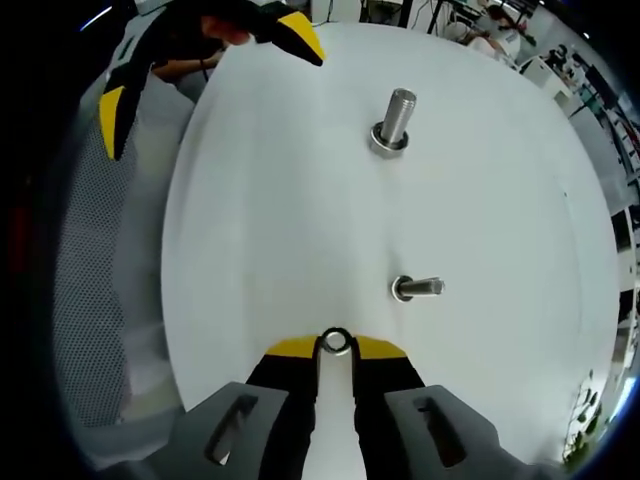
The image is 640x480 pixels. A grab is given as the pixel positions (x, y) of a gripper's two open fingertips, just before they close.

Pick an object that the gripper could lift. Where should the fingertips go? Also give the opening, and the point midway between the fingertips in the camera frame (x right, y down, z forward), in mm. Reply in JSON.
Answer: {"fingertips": [[377, 287], [449, 288]], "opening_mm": 52, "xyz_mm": [56, 28, 125]}

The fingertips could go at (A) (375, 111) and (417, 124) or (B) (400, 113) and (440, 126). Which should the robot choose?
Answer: A

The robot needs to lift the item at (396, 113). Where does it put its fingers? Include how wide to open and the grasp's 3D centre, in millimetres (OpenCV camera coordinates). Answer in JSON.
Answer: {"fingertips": [[356, 116], [431, 126]], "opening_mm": 66, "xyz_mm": [56, -103, 148]}

